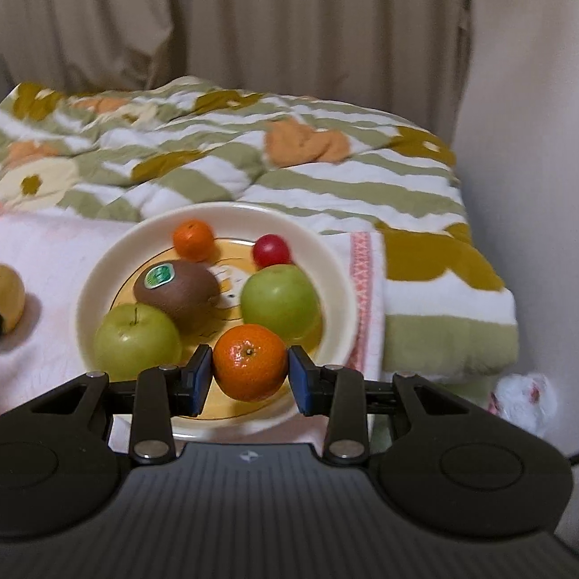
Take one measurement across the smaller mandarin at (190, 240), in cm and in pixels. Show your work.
Physical span ≈ 3.5 cm
Opposite edges: (173, 241), (214, 239)
Apparent span = √((214 - 173)² + (241 - 239)²) = 41 px
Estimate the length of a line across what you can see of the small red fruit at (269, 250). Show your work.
Physical span ≈ 2.9 cm
Opposite edges: (252, 253), (288, 247)
Apparent span = √((288 - 252)² + (253 - 247)²) = 36 px
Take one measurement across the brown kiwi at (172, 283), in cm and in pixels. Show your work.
Physical span ≈ 5.1 cm
Opposite edges: (147, 267), (209, 307)
Apparent span = √((209 - 147)² + (307 - 267)²) = 74 px
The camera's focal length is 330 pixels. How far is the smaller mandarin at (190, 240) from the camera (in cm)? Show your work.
Distance = focal length × physical span / apparent span = 330 × 3.5 / 41 = 28.2 cm
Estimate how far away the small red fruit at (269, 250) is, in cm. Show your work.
Distance = focal length × physical span / apparent span = 330 × 2.9 / 36 = 26.6 cm
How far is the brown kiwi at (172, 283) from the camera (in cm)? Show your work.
Distance = focal length × physical span / apparent span = 330 × 5.1 / 74 = 22.7 cm
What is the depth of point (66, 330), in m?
0.244
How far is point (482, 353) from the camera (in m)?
0.331
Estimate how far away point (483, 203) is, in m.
0.768
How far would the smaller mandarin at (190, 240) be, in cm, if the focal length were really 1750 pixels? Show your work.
Distance = focal length × physical span / apparent span = 1750 × 3.5 / 41 = 149.4 cm
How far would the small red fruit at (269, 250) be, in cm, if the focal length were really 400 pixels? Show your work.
Distance = focal length × physical span / apparent span = 400 × 2.9 / 36 = 32.2 cm
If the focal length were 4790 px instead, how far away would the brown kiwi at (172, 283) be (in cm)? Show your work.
Distance = focal length × physical span / apparent span = 4790 × 5.1 / 74 = 330.1 cm
